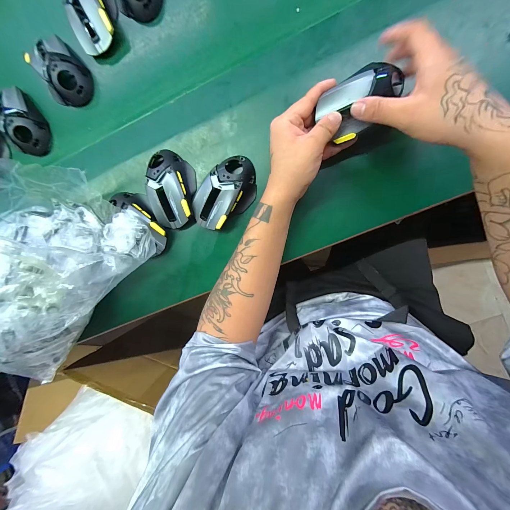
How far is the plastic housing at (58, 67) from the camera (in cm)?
38.1
